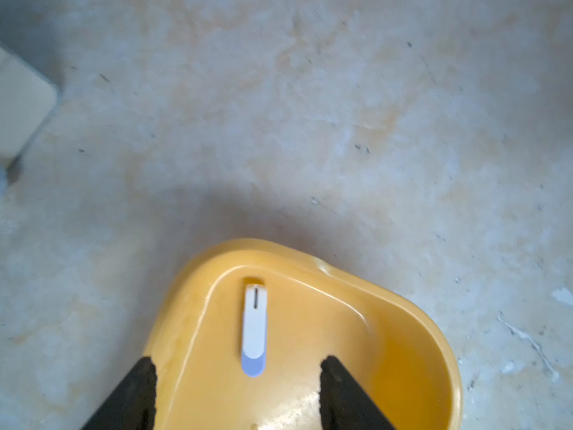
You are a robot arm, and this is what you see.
Estimate, in the real 3D scene, the distance from point x=569, y=383 to point x=480, y=108. Use cm.
Answer:
about 19.4 cm
What's the camera depth reading for point x=469, y=11? Use cm.
Answer:
about 24.6 cm
How far back from the lens is point x=438, y=36? Use cm.
Answer:
about 24.1 cm
What is the distance between the camera and point x=520, y=378? Use cm.
Answer:
about 22.7 cm
which one closer to camera, point x=569, y=383 or point x=453, y=409?
Answer:
point x=453, y=409
How far does the camera sit from point x=204, y=374? Use cm.
Answer:
about 19.8 cm
